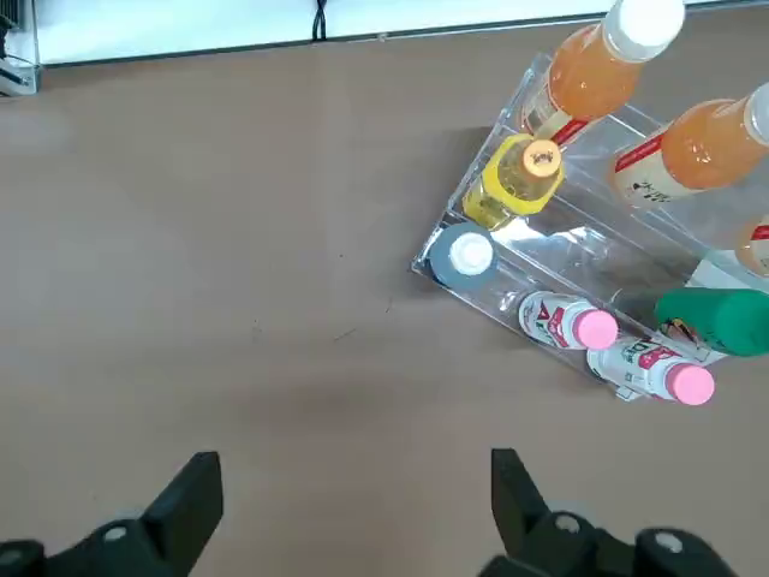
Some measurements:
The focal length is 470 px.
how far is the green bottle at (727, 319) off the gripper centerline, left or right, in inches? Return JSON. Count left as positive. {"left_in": -12.9}
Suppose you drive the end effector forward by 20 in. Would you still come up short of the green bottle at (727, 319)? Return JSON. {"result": false}
